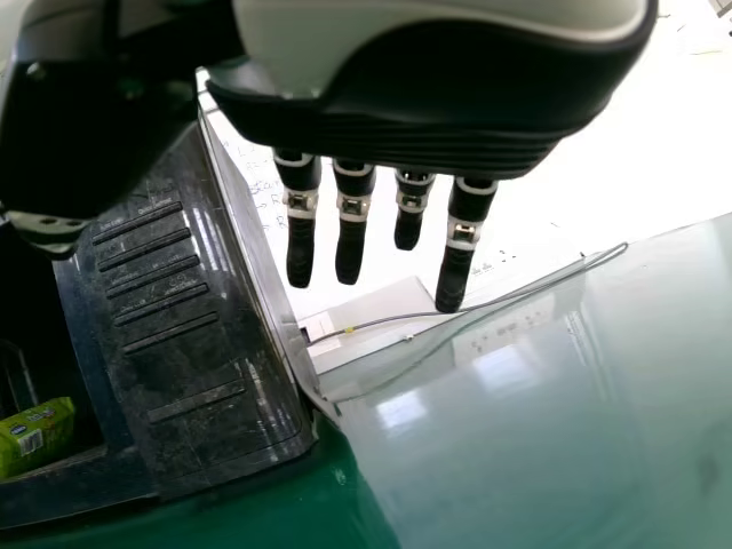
Depth comparison between point (62, 439) and point (161, 434): which is farther?

Point (62, 439) sits farther back.

Does point (160, 451) or point (429, 326) sit farther from the camera?

My answer is point (429, 326).

Let me know the depth of point (112, 468). [m] Round it.

I'd estimate 0.22 metres.

What depth would a depth sensor at the camera report for point (165, 340) (m)? Round it.

Point (165, 340) sits about 0.22 metres away.

Guess how far point (96, 492) is from the lens. [m] Round it.

It's 0.22 metres away.

Tell me the distance between point (160, 451) and point (161, 434). [m] Round it.

It's about 0.01 metres.

Tell me the distance between point (429, 326) and point (96, 492). [m] Round it.

The distance is about 0.56 metres.

